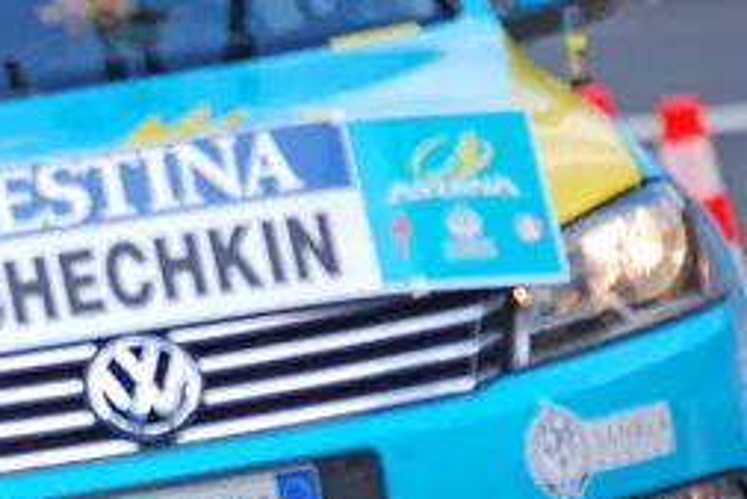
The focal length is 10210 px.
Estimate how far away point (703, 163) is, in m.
26.17
